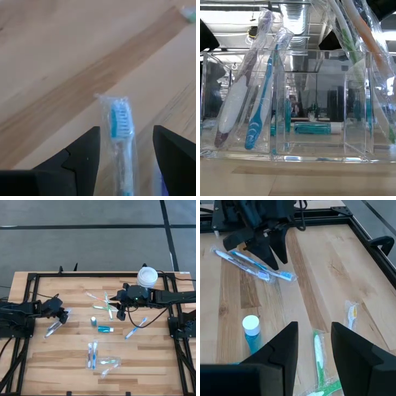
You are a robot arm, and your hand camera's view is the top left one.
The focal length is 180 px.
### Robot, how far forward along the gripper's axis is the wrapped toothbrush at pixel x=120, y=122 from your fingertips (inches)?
Around 1 inch.

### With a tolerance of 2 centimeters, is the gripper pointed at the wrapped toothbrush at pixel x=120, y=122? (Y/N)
Y.

